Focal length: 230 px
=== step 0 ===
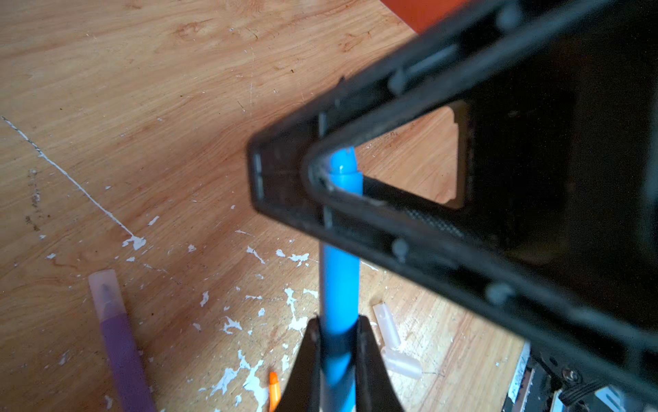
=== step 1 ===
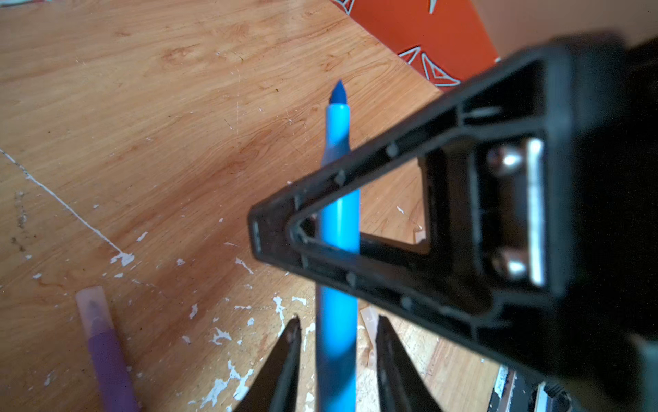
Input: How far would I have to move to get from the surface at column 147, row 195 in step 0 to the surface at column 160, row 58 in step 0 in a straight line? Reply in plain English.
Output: Straight-line distance, the surface at column 147, row 195 in step 0 to the surface at column 160, row 58 in step 0: 17.5 centimetres.
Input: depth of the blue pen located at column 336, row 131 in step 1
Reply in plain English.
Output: Looking through the camera, the blue pen located at column 336, row 131 in step 1 is about 8.8 centimetres away.
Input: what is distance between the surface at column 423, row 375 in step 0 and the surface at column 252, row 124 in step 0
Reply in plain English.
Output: The distance of the surface at column 423, row 375 in step 0 from the surface at column 252, row 124 in step 0 is about 31.1 centimetres.
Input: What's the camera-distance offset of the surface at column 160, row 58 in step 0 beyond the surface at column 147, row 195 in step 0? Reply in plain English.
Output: The depth of the surface at column 160, row 58 in step 0 exceeds that of the surface at column 147, row 195 in step 0 by 6.4 centimetres.
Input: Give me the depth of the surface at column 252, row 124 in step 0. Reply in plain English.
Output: Judging by eye, the surface at column 252, row 124 in step 0 is 28.2 centimetres from the camera.
